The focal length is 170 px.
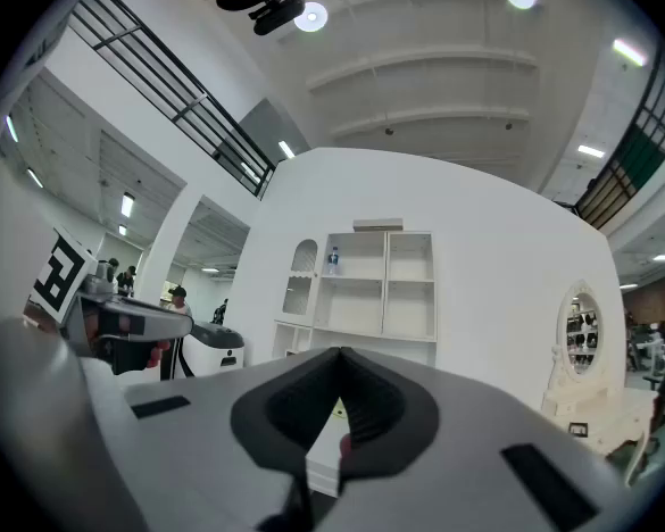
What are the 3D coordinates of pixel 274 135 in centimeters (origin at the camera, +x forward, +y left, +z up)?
(326.5, 135.0, 294.3)

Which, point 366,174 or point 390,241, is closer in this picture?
point 390,241

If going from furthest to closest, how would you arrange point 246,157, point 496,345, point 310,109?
point 310,109
point 246,157
point 496,345

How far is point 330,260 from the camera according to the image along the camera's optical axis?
1.163 metres

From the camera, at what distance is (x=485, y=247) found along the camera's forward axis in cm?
94.1

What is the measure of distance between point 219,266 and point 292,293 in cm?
453.6

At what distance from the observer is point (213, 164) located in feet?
5.703

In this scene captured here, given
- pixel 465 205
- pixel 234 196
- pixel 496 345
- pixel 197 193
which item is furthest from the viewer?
pixel 234 196

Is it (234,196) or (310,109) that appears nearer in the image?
(234,196)

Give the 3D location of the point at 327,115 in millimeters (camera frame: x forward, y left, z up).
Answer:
(3321, 159, 3595)

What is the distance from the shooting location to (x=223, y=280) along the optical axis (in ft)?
14.492

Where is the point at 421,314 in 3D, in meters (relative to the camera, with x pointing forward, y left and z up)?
(0.999, -0.569, -0.313)

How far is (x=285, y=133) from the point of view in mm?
3212

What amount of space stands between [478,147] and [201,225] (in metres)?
6.105

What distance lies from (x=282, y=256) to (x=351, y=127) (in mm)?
3964

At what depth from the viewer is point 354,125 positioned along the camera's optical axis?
3511 millimetres

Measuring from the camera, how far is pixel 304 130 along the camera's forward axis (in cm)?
318.7

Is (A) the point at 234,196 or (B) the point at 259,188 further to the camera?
(B) the point at 259,188

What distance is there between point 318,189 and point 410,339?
1.754m

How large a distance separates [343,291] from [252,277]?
109.8 cm

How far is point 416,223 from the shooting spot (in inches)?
48.17

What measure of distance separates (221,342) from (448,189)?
2.230 meters

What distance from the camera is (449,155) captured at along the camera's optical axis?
318.5 cm
